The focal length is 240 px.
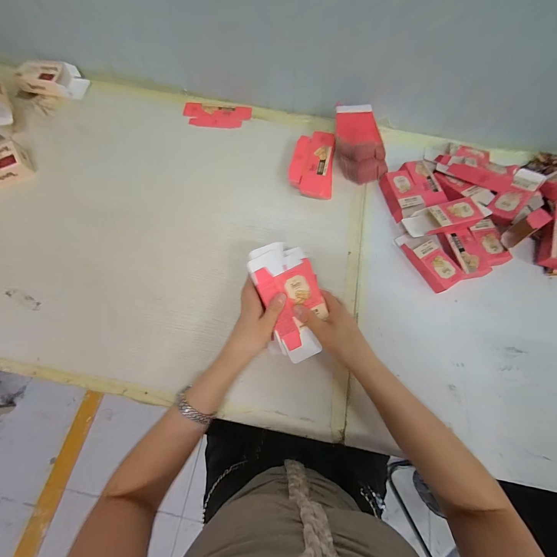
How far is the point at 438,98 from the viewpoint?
557 mm

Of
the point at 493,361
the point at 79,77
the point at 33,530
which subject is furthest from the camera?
the point at 33,530

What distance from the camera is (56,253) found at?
0.448 m

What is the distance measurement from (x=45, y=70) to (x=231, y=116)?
0.456m

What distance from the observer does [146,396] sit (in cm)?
38.4

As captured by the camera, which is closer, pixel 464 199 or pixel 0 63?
pixel 464 199

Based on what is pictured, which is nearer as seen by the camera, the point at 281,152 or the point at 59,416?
the point at 281,152

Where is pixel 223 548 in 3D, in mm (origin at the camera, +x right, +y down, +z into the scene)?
(-48, 233, 209)

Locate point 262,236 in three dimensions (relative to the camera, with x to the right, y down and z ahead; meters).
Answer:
(-0.032, -0.084, 0.484)

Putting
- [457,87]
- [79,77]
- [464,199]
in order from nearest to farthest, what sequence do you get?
[464,199] → [457,87] → [79,77]

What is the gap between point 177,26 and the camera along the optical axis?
535 millimetres

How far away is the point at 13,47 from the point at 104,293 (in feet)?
2.396

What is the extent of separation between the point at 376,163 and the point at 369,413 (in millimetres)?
474

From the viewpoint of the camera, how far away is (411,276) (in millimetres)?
469

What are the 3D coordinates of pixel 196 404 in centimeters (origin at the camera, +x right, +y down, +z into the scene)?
(-10.4, 16.1, 31.1)

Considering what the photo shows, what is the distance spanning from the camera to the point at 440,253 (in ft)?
1.492

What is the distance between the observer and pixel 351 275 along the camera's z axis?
1.524ft

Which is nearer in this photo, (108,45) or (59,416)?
(108,45)

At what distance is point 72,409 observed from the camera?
1.026 m

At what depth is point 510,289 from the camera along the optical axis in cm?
47.1

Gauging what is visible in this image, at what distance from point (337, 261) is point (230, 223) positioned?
0.224 m

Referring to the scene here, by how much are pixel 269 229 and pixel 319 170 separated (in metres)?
0.167

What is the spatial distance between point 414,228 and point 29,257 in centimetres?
71.6
